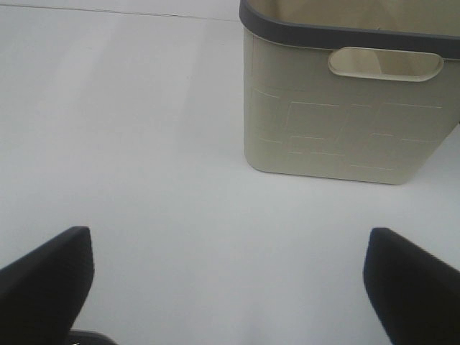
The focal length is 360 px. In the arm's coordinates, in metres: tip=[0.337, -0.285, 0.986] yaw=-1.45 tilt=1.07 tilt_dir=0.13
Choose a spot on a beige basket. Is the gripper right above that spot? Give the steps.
Beige basket: pixel (346, 108)
Going straight down, the gripper lands: below the image
Gap right in the image ≈ 0.113 m
Gap up in the image ≈ 0.205 m
Image right, in the arm's axes = (cos(yaw), sin(yaw)) = (cos(-1.45), sin(-1.45)) = (0.121, -0.993)
Image up, in the arm's axes = (-sin(yaw), cos(yaw)) = (0.993, 0.121)
Move = gap right × image right + gap up × image up = 0.113 × (0.121, -0.993) + 0.205 × (0.993, 0.121) = (0.217, -0.087) m
Goal = tip + move = (0.337, -0.285) + (0.217, -0.087) = (0.554, -0.372) m
Length of the move = √(0.217² + (-0.087)²) = 0.234 m
Lined up (within 0.02 m)? 0.234 ≥ 0.02, so no
